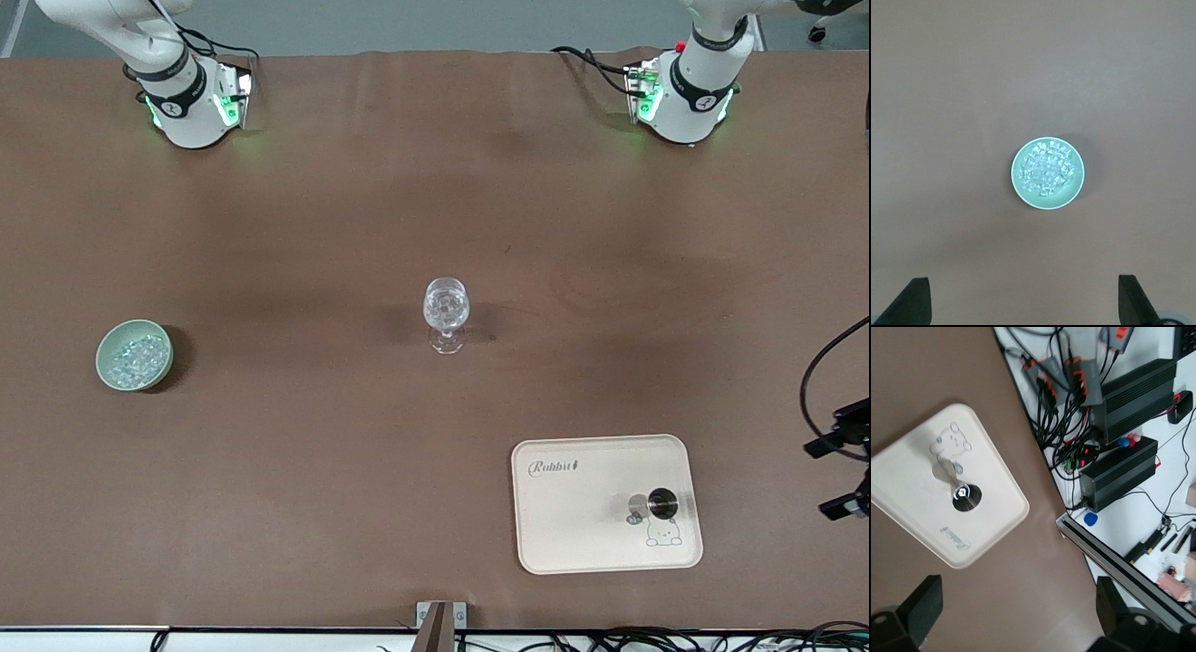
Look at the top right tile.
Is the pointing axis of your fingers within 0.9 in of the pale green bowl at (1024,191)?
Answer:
no
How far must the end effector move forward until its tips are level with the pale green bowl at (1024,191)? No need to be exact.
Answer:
Roughly 0.45 m.
